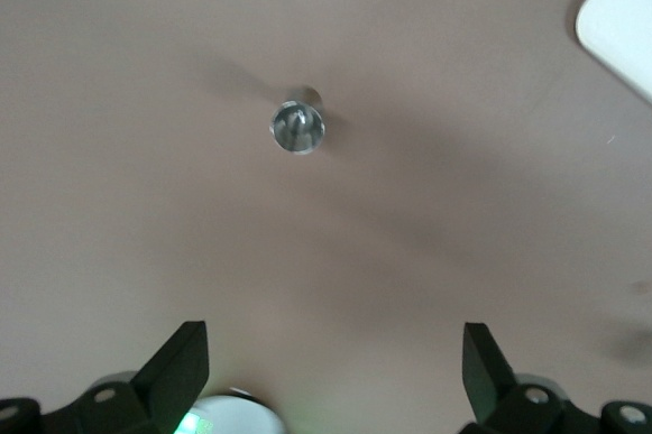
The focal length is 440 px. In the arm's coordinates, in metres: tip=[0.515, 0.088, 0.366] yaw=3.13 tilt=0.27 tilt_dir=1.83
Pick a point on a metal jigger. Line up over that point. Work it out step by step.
Metal jigger: at (299, 127)
Where the gripper would land: (329, 130)
Offset right in the image: about -0.027 m
Offset up in the image: about 0.029 m
Image right, in the arm's axes = (cos(yaw), sin(yaw)) = (cos(3.13), sin(3.13)) = (-1.000, 0.012)
Image up, in the arm's axes = (-sin(yaw), cos(yaw)) = (-0.012, -1.000)
Move = offset right * image right + offset up * image up = -0.027 * (-1.000, 0.012) + 0.029 * (-0.012, -1.000) = (0.027, -0.029) m
New position = tip + move = (0.515, 0.088) + (0.027, -0.029) = (0.542, 0.059) m
Distance to move = sqrt(0.027^2 + (-0.029)^2) = 0.040 m
Already lined up (within 0.02 m)? 0.040 >= 0.02, so no
